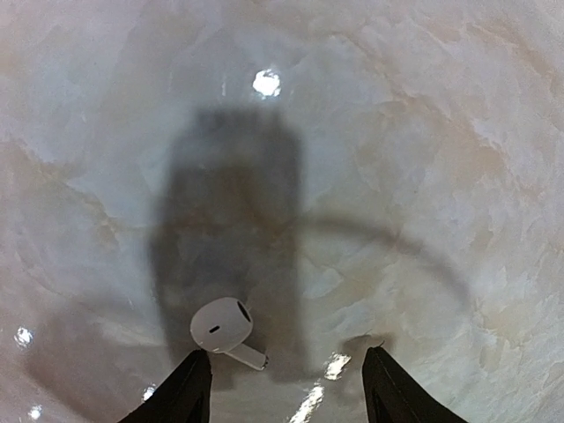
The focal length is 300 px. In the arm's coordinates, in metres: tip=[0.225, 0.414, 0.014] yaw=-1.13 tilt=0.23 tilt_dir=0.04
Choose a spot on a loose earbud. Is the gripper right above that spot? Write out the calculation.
Loose earbud: pixel (222, 326)
Spot straight below the gripper: (285, 357)
Error right in the image ≈ -0.020 m
Error up in the image ≈ 0.018 m
Image right, in the arm's axes = (cos(yaw), sin(yaw)) = (cos(-1.13), sin(-1.13)) = (0.427, -0.904)
Image up, in the arm's axes = (-sin(yaw), cos(yaw)) = (0.904, 0.427)
Move = error right · image right + error up · image up = -0.020 · (0.427, -0.904) + 0.018 · (0.904, 0.427) = (0.008, 0.026) m
Goal = tip + move = (0.225, 0.414) + (0.008, 0.026) = (0.233, 0.440) m
Length of the move = √(0.008² + 0.026²) = 0.027 m
Lined up (within 0.02 m)? 0.027 ≥ 0.02, so no
